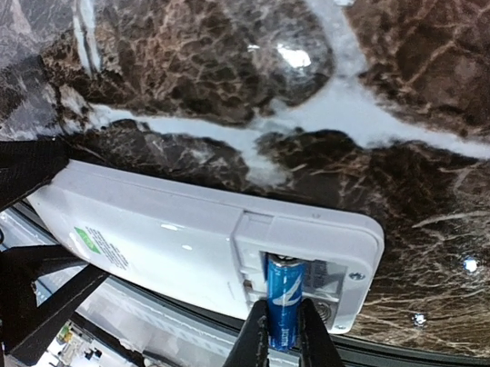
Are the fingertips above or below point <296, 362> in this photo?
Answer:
Above.
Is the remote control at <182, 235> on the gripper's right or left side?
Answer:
Left.
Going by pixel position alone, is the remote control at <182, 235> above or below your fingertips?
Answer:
Above.
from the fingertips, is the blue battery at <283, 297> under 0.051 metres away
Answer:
Yes.
